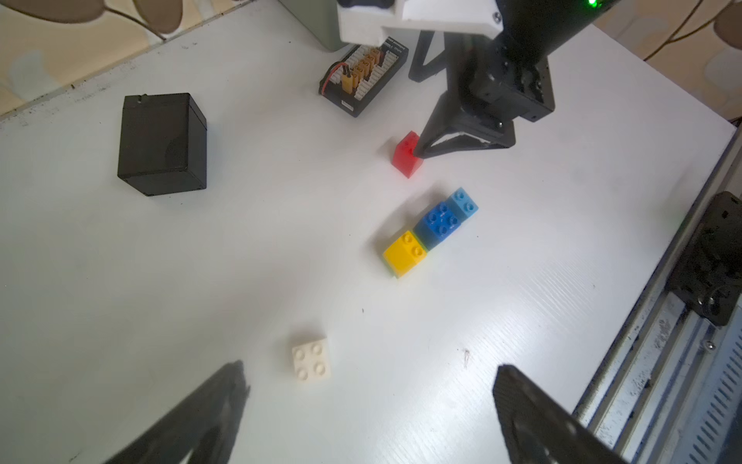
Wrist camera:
Q1. How far in front of the tool tip does the black rectangular box at (163, 121) sit along the gripper's axis, ignoring sideways offset, in mm? Roughly is fine.
A1. Approximately 248 mm.

Q2. How far back from the lens is the blue square brick at (439, 223), in mm? Roughly is fine.
A2. Approximately 280 mm.

Q3. The yellow square brick at (405, 253): how far in front of the fingers, along the direction the hand points, in mm? Roughly is fine.
A3. Approximately 170 mm.

Q4. How long is a straight line from the fingertips to the cream-white square plastic brick at (310, 353), in mm? Roughly is fine.
A4. Approximately 163 mm.

Q5. The yellow square brick at (405, 253) — left of the gripper or not? True or false?
A5. False.

Q6. With respect to the gripper, is the black rectangular box at (163, 121) located on the left or on the right?
A6. Left.

